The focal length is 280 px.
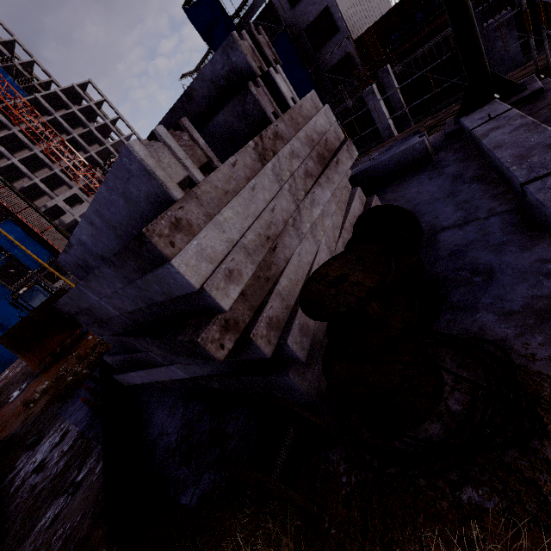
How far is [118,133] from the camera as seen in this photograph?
197 ft

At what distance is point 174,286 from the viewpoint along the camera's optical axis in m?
2.30

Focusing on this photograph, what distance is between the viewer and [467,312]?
2646 millimetres

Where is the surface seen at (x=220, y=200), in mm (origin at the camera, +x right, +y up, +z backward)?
(-510, 702, -2568)

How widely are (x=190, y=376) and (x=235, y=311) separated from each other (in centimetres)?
181

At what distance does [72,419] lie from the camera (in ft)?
23.4

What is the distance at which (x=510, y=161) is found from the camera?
132 inches

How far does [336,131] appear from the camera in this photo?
4.56 m

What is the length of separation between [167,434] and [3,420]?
13905 millimetres

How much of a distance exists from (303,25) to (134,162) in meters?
33.2

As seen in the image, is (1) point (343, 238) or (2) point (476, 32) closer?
(1) point (343, 238)

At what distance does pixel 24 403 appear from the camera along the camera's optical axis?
36.3ft

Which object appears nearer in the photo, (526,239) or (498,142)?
(526,239)

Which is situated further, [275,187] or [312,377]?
[275,187]

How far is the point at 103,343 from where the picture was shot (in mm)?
11844

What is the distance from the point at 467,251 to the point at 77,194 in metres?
65.0

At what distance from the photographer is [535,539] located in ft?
4.77

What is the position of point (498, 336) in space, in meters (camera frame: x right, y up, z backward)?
(1.88, -0.51, -2.32)

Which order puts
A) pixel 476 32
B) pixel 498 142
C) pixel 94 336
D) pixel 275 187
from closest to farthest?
pixel 275 187, pixel 498 142, pixel 476 32, pixel 94 336

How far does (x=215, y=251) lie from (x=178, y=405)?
11.1ft

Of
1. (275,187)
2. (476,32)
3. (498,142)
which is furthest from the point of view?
(476,32)

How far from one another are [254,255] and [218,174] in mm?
837

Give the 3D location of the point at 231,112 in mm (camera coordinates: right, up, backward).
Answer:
(-565, 2081, -3514)
